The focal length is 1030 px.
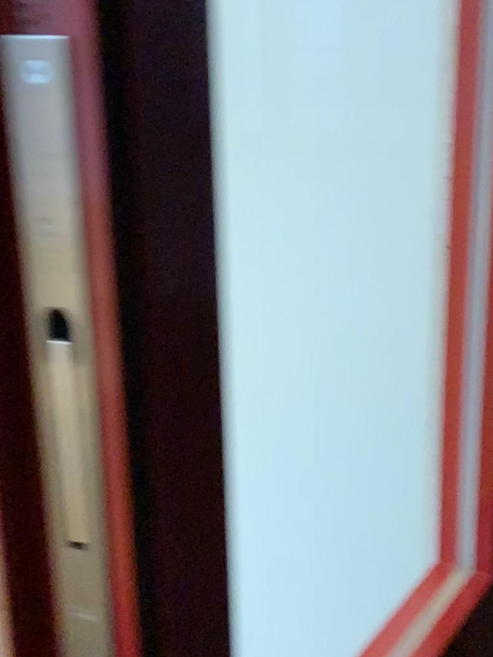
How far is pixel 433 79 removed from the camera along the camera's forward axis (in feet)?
3.71

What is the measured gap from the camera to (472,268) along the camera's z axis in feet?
2.86

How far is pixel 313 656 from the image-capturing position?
1.36 meters

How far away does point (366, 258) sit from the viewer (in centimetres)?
123

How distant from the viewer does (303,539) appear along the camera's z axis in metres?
1.32

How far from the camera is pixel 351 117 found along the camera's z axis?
118 centimetres

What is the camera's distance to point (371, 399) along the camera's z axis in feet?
4.20

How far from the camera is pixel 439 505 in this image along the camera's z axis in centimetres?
92

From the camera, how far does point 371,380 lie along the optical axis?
4.19ft
